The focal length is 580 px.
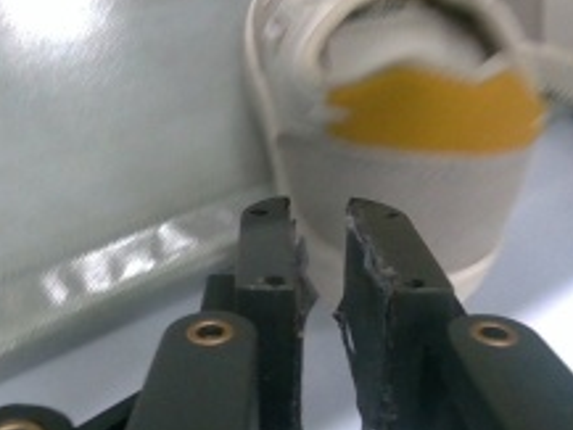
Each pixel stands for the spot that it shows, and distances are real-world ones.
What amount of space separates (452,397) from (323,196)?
0.291ft

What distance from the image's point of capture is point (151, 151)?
19.5 centimetres

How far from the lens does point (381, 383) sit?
0.081 metres

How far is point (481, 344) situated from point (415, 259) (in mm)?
19

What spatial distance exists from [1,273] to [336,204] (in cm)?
9.8

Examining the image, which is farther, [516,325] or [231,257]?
[231,257]

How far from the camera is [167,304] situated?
16.7 centimetres

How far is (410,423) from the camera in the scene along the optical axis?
8.2 cm

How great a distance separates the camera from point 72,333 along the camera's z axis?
0.157 meters

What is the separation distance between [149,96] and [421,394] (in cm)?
16.0

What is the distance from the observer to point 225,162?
19.7cm

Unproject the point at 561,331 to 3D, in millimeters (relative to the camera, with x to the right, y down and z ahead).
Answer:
(88, 37, 182)

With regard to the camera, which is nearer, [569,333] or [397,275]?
[397,275]

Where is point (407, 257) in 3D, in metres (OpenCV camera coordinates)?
(0.019, 0.007, 0.088)

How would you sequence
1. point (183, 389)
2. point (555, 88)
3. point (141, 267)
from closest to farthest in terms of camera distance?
point (183, 389) → point (141, 267) → point (555, 88)

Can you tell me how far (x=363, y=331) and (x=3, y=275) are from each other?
4.63 inches

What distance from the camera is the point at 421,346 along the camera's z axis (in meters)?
0.080

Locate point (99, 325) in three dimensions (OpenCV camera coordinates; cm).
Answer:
(-5.3, 3.2, 16.0)

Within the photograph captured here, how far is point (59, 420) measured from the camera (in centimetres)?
6.0

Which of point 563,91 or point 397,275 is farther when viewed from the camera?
point 563,91

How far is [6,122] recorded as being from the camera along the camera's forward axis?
0.634 feet

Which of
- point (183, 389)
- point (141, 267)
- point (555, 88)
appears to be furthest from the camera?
point (555, 88)
